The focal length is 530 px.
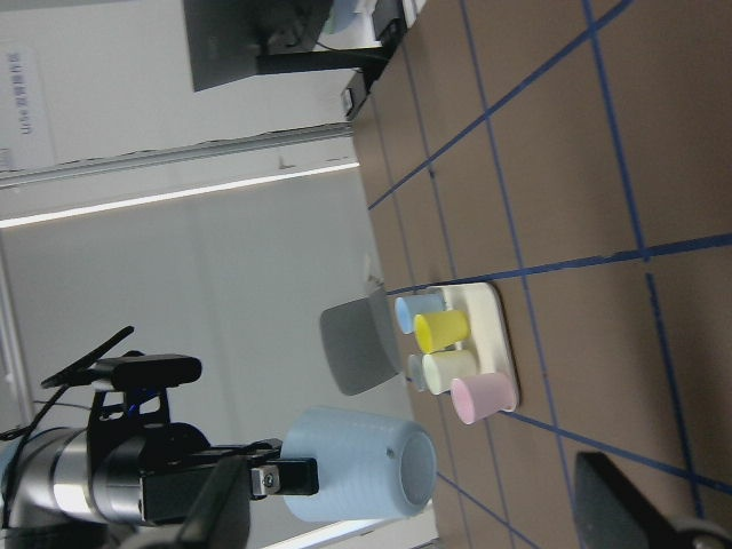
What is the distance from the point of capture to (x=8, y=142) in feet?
7.63

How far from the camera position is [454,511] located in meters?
1.31

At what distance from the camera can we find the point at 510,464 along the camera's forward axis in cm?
95.6

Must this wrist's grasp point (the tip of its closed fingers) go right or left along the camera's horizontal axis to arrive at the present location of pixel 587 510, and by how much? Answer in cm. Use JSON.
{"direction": "right", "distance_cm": 4.5}

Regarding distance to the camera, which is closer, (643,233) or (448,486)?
(643,233)

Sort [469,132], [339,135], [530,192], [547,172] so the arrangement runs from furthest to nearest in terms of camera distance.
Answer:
[339,135]
[469,132]
[530,192]
[547,172]

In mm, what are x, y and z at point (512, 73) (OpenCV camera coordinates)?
(189, -262, 695)

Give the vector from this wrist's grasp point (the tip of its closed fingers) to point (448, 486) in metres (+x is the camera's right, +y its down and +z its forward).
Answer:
(0.188, 0.469, 1.159)

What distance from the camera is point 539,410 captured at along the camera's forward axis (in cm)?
81.7

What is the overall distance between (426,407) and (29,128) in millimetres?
2164

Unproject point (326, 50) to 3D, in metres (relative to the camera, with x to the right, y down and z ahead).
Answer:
(-0.096, -0.511, 1.216)

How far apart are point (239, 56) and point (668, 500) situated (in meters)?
1.13

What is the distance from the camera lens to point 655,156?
506mm

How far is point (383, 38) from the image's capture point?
123.0cm

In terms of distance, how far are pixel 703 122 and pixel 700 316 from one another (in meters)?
0.18

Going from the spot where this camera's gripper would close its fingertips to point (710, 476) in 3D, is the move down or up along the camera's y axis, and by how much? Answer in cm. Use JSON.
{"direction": "down", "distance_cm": 14.3}

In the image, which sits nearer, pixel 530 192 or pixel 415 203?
pixel 530 192

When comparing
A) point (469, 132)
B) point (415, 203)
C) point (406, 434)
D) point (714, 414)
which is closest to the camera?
point (406, 434)

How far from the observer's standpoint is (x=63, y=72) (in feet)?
7.93

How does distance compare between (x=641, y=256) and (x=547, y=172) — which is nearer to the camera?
(x=641, y=256)

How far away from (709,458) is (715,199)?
25.6 cm

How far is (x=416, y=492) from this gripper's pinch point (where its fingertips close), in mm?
183

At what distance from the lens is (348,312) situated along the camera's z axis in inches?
93.83

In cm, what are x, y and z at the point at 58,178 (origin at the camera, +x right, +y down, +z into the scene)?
(-76.8, -23.7, 131.6)

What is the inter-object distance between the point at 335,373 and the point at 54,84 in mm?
1827

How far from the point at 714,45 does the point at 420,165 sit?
2.128 ft

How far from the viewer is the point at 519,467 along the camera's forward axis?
3.029 feet
